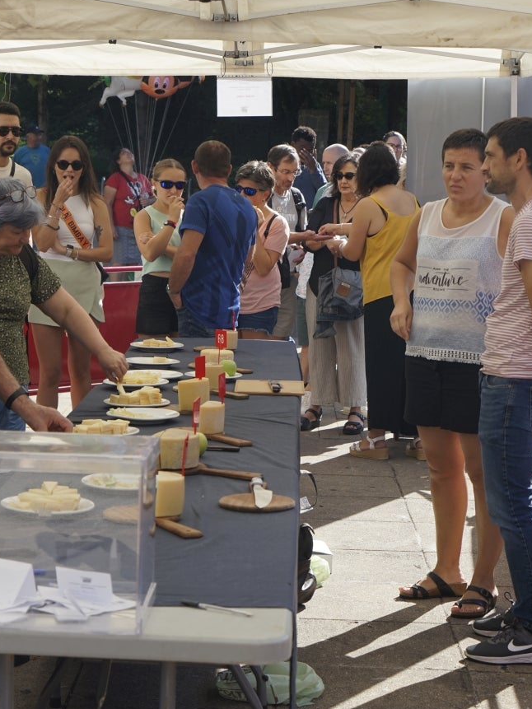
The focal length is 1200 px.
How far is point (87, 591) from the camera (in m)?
2.477
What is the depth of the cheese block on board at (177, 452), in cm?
359.4
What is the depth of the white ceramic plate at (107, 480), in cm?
242.2
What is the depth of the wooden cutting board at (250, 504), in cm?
330.9
